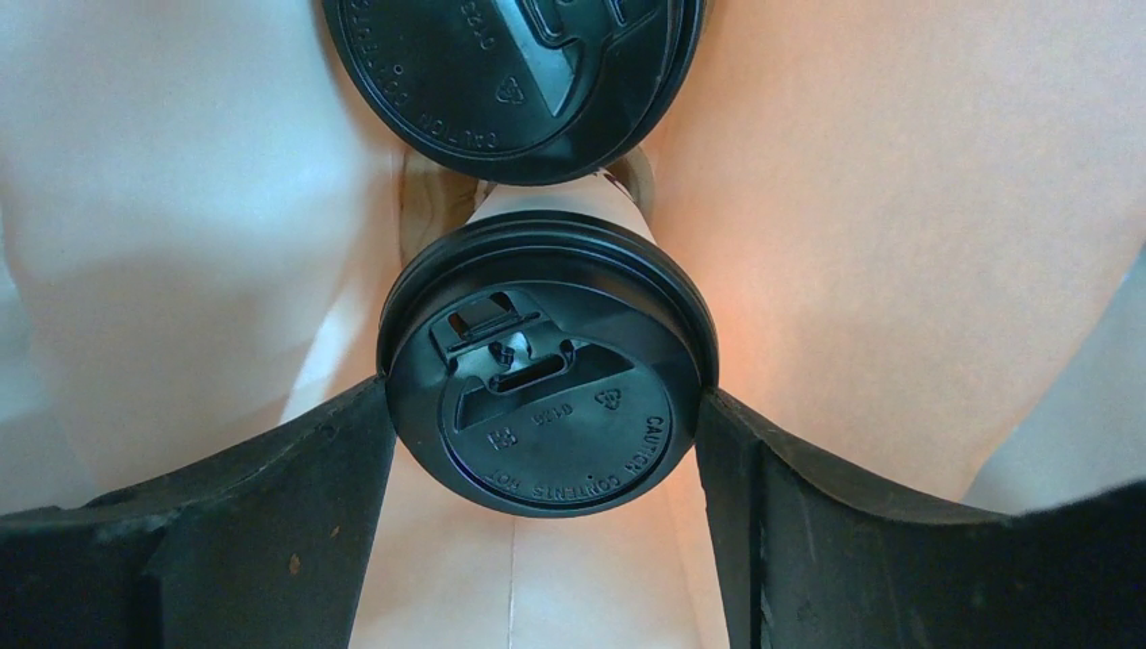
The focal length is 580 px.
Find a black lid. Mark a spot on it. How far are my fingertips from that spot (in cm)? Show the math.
Where the fingertips would meet: at (544, 391), depth ≈ 14.9 cm
Black lid: at (546, 337), depth ≈ 12.9 cm
Ahead = object depth - fingertip depth = 12.9 - 14.9 = -2.0 cm
Right of the fingertips ≈ 0.1 cm
Down from the fingertips ≈ -1.4 cm
Distance = √(ahead² + right² + down²) = √((-2.0)² + 0.1² + (-1.4)²) = 2.4 cm
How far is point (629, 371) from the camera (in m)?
0.132
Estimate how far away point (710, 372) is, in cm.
14.0
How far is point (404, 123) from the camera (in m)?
0.160
